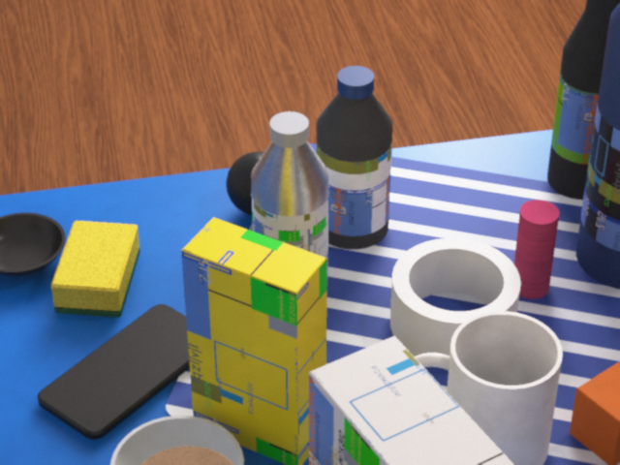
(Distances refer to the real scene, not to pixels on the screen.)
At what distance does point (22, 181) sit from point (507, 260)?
1.726 m

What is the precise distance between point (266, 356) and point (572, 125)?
408mm

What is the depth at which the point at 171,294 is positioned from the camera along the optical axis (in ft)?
4.133

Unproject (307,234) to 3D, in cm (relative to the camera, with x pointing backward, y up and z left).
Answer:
(-119.4, -0.2, 0.2)

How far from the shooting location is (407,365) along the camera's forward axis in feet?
2.978

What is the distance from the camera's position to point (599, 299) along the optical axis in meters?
1.252

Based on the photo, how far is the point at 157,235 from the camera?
1319 millimetres

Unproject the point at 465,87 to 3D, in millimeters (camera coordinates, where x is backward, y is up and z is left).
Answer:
(-3032, 292, -313)

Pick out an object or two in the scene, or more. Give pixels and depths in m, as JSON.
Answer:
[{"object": "mug", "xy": [505, 362], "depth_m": 1.125}]

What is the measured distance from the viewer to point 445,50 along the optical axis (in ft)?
10.291

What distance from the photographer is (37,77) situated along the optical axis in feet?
10.047

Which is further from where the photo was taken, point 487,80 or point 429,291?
point 487,80

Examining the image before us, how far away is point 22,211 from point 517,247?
0.442 meters

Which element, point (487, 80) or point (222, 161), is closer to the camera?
point (222, 161)

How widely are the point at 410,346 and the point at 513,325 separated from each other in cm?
12.1

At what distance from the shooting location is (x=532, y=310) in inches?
48.89

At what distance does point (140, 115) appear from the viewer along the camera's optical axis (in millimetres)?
2957
